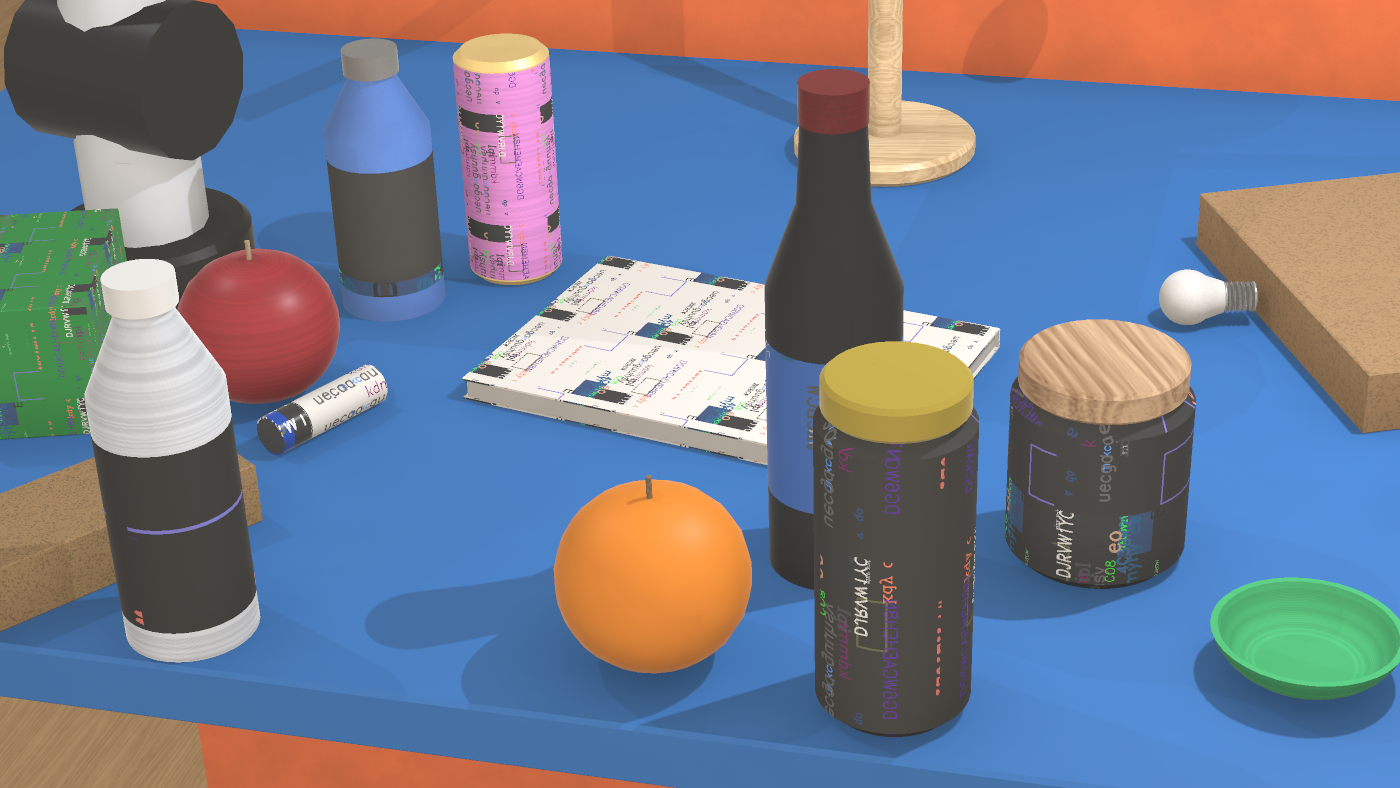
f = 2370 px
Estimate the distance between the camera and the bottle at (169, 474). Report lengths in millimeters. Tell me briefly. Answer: Depth: 981 mm.
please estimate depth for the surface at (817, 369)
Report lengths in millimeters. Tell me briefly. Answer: The surface at (817, 369) sits about 1005 mm away.
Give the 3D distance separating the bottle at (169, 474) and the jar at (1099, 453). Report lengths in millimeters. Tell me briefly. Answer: 393 mm
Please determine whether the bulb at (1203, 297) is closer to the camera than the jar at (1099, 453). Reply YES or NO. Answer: NO
